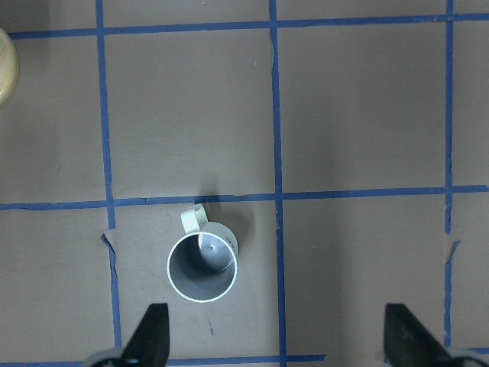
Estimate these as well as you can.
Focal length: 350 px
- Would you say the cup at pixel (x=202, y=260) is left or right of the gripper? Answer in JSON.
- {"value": "left"}
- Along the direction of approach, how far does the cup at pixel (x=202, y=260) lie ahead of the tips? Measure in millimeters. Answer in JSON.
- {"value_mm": 337}
